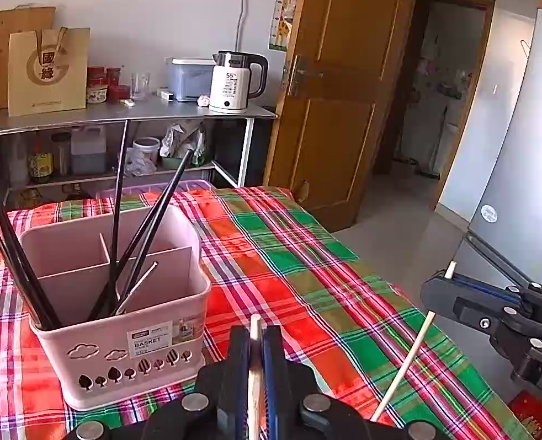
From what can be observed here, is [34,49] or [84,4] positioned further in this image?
[84,4]

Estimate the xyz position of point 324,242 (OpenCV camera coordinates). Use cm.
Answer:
(9.0, 3.8, 56.5)

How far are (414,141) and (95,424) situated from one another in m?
3.954

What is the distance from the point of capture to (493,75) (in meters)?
2.093

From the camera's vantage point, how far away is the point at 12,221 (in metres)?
0.440

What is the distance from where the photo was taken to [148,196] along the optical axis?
1.975ft

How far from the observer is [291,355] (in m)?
0.344

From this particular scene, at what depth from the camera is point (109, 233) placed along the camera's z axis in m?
0.280

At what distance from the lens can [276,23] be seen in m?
1.580

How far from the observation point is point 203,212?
1.908ft

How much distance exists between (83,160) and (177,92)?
1.635 feet

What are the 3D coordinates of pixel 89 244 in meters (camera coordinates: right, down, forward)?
(-0.161, 0.020, 0.271)

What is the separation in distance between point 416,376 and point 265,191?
18.74 inches

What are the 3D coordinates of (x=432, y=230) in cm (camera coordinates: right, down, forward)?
(127.0, 6.1, 245.1)

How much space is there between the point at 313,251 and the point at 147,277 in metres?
0.322

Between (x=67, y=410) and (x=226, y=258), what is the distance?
301mm

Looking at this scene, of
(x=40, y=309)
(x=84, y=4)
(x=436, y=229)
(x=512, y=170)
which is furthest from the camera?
(x=436, y=229)

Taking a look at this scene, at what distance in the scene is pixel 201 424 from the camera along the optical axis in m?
0.070

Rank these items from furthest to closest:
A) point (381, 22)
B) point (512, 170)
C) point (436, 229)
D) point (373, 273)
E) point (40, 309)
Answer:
1. point (436, 229)
2. point (381, 22)
3. point (512, 170)
4. point (373, 273)
5. point (40, 309)

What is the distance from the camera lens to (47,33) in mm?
858

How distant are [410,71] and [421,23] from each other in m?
0.532

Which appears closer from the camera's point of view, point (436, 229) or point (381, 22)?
point (381, 22)

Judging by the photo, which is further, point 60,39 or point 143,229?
point 60,39
